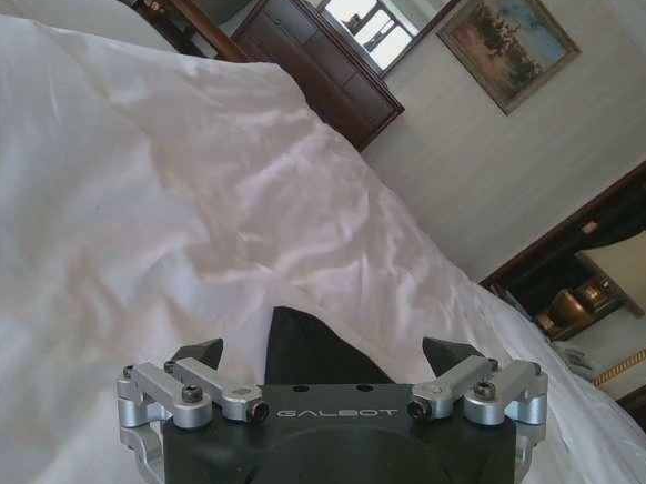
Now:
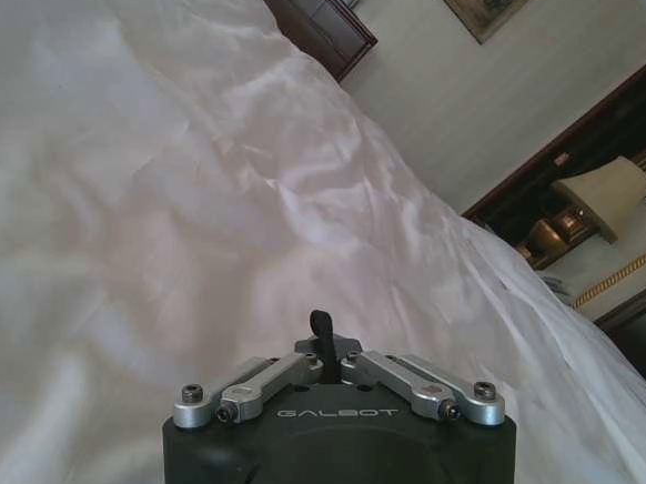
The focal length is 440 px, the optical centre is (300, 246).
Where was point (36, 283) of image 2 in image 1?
[62, 368]
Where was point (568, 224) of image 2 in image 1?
[592, 296]
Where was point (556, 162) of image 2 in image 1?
[584, 230]
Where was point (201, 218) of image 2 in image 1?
[193, 308]
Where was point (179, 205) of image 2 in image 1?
[176, 299]
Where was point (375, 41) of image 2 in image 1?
[402, 109]
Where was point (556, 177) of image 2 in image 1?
[581, 247]
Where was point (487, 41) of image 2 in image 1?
[513, 112]
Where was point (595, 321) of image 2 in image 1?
[619, 399]
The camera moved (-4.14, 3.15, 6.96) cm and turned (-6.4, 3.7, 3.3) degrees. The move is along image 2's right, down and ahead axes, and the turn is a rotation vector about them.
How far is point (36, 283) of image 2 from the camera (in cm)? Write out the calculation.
Match in image 1: (62, 368)
Lens distortion: small
Without the rotation = (62, 368) rotated by (6.4, -3.7, -3.3) degrees = (37, 334)
Disparity in y = 334 - 283 = 51 px
Pixels from centre = 334 - 246 = 88 px
Depth = (focal length · move down - pixels from centre · move ahead) / disparity = (440 · 3.15 - 88 · 6.96) / 51 = (1386 - 612.48) / 51 = 773.52 / 51 = 15.2 cm
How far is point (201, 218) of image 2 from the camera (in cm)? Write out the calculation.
Match in image 1: (193, 308)
Lens distortion: small
Without the rotation = (193, 308) rotated by (6.4, -3.7, -3.3) degrees = (166, 266)
Disparity in y = 266 - 218 = 48 px
Pixels from centre = 266 - 246 = 20 px
Depth = (focal length · move down - pixels from centre · move ahead) / disparity = (440 · 3.15 - 20 · 6.96) / 48 = (1386 - 139.2) / 48 = 1246.8 / 48 = 26.0 cm
